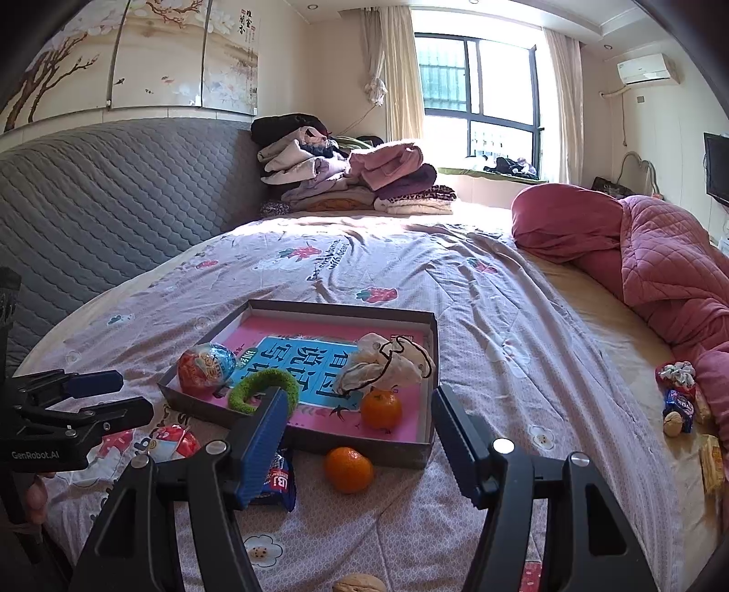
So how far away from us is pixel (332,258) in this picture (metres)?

The depth is 0.647 metres.

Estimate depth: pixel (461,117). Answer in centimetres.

It's 256.4 centimetres away.

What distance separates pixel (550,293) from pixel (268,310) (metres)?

roughly 0.530 metres

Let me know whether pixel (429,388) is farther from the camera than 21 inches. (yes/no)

no

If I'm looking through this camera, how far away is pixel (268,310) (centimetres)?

44.1 centimetres from the camera.

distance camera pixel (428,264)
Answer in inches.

23.6 inches or so.

